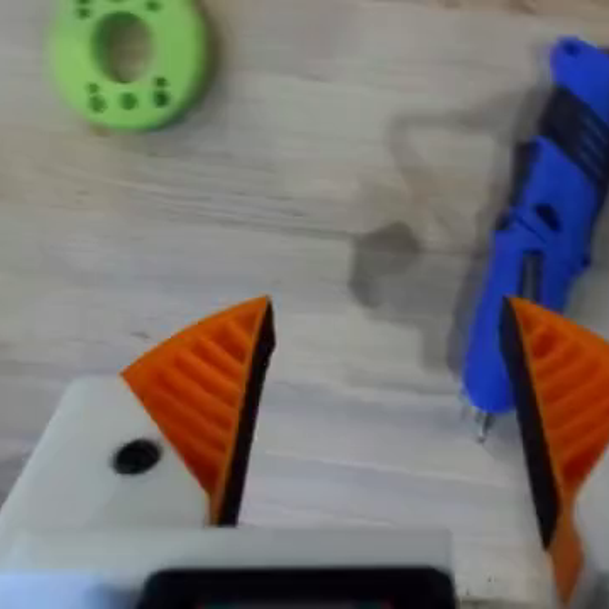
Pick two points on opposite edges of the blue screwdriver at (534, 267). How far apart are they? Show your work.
Actual span: about 20.0 cm
Edges: (492, 415), (598, 46)
Span in pixels = sqrt((598 - 492)^2 + (415 - 46)^2) = 384 px
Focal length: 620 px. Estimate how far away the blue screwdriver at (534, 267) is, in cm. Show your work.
Distance from the camera = focal length * actual span / span in pixels = 620 * 20.0 / 384 = 32.3 cm
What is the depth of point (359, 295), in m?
0.378
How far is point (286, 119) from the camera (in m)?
0.361
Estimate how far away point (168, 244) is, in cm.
38.3
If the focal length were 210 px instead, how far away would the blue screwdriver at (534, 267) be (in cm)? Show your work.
Distance from the camera = focal length * actual span / span in pixels = 210 * 20.0 / 384 = 10.9 cm
